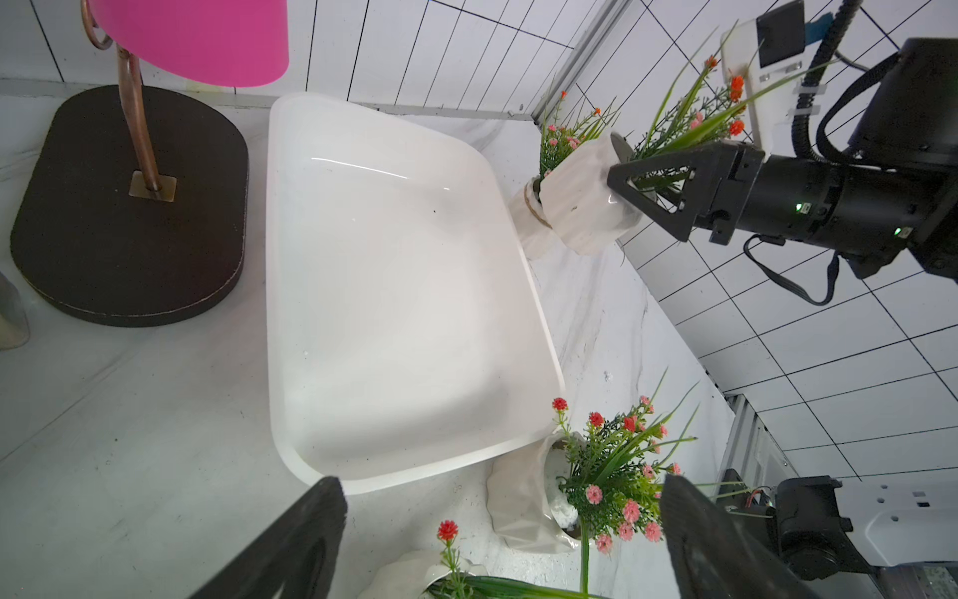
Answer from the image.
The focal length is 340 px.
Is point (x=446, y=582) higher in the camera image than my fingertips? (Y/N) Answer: N
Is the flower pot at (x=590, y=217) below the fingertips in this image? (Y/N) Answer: N
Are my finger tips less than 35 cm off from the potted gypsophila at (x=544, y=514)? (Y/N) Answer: Y
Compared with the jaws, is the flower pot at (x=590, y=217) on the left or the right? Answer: right
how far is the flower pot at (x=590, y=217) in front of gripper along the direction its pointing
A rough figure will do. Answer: 25 cm
